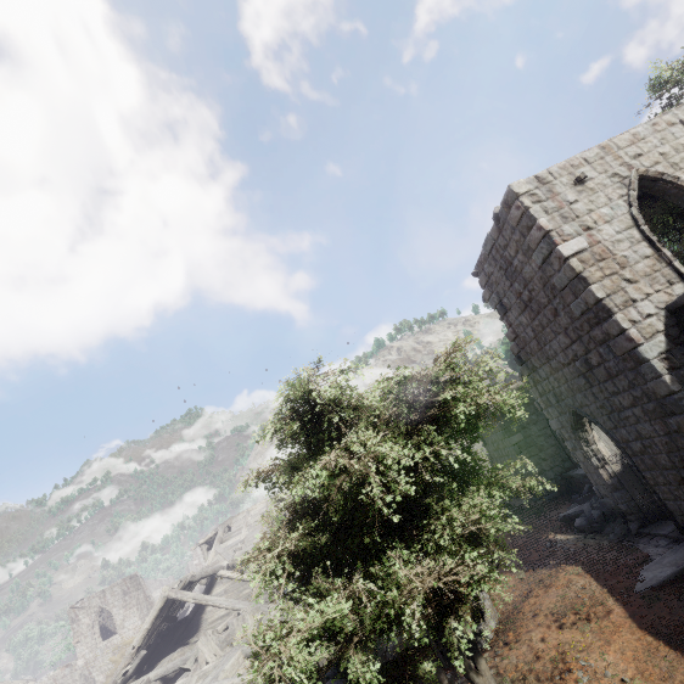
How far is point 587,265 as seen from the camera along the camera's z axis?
30.1 ft

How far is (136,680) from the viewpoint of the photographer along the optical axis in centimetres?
1787

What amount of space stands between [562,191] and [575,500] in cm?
1232

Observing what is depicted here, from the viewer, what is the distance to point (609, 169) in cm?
1007

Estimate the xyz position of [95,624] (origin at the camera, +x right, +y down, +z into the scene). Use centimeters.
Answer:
(-2294, 2657, 3615)

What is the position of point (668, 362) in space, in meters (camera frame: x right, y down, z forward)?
(7.12, 0.46, 8.18)

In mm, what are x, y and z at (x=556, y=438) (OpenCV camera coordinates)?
(10160, 4606, 17751)

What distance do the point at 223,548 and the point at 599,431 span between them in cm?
2635

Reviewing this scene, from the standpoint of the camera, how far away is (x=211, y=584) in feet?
75.7

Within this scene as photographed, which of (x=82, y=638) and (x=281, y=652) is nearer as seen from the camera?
(x=281, y=652)

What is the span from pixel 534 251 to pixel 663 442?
5604 millimetres

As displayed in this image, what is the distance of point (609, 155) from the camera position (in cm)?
1023

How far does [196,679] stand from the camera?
13.4 m

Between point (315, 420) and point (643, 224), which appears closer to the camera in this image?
point (315, 420)

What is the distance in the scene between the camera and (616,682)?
6.74 m

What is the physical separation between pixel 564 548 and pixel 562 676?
18.1 feet

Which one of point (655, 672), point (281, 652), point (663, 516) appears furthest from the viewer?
point (663, 516)

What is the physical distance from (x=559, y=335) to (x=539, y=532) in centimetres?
804

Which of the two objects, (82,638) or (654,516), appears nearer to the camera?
(654,516)

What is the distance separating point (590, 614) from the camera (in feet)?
26.9

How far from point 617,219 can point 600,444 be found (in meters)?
6.94

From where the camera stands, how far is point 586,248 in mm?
9290

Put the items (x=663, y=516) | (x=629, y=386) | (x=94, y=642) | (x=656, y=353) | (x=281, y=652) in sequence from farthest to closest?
(x=94, y=642) → (x=663, y=516) → (x=629, y=386) → (x=656, y=353) → (x=281, y=652)
